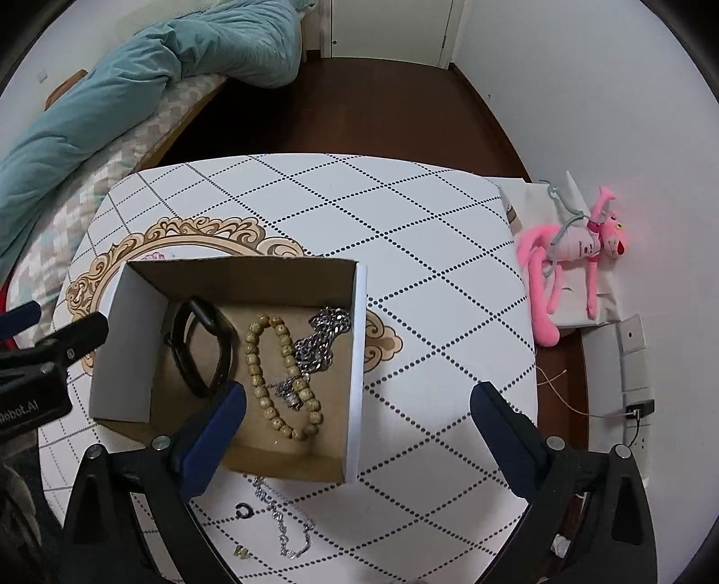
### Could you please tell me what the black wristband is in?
The black wristband is in the open cardboard box.

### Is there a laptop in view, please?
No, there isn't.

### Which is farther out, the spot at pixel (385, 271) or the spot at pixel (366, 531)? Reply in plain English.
It would be the spot at pixel (385, 271).

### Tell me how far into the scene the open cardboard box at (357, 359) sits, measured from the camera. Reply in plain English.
Estimated at 13.4 cm.

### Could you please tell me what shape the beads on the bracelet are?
The beads are round.

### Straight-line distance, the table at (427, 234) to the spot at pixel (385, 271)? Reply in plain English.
The distance is about 6.0 cm.

